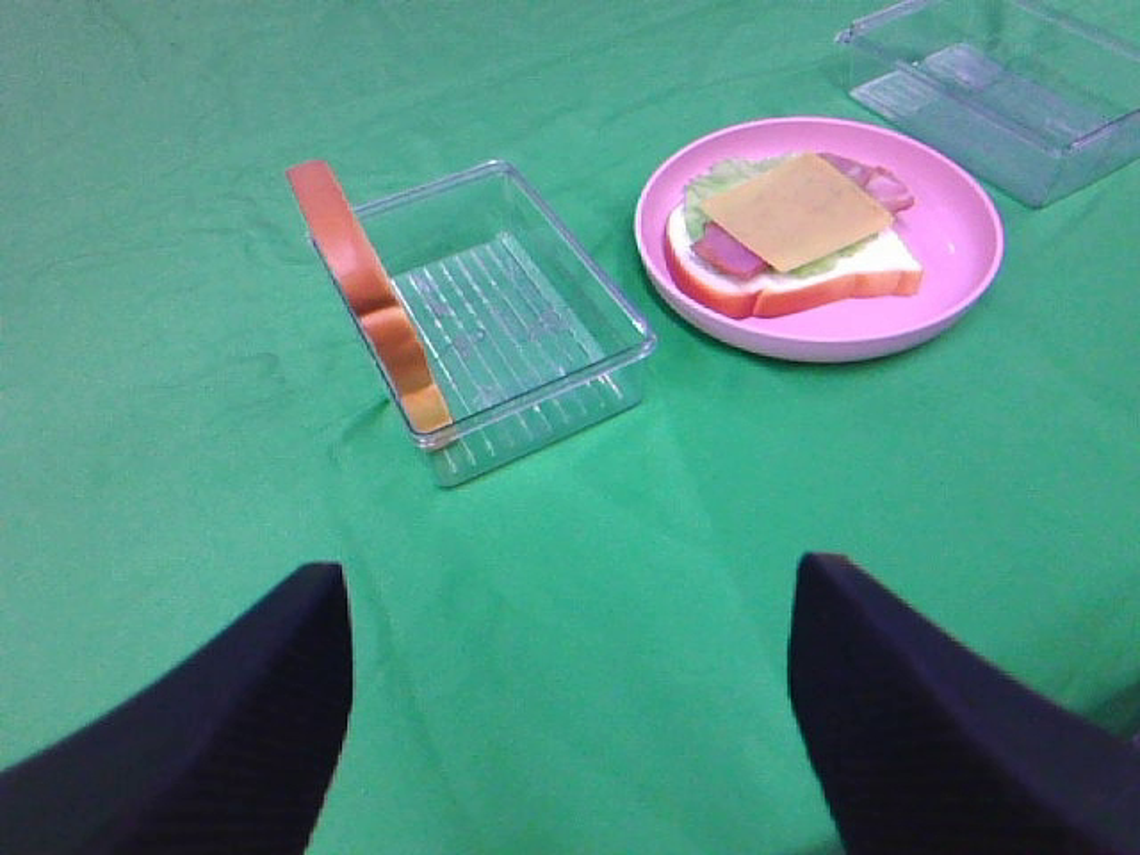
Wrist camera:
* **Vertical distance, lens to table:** 364 millimeters
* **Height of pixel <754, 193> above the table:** 35 millimeters
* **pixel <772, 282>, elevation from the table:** 25 millimeters
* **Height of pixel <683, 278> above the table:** 18 millimeters
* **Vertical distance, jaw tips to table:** 253 millimeters
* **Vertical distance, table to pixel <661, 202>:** 23 millimeters
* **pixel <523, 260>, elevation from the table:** 0 millimeters
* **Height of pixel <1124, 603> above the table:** 0 millimeters
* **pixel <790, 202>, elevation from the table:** 36 millimeters
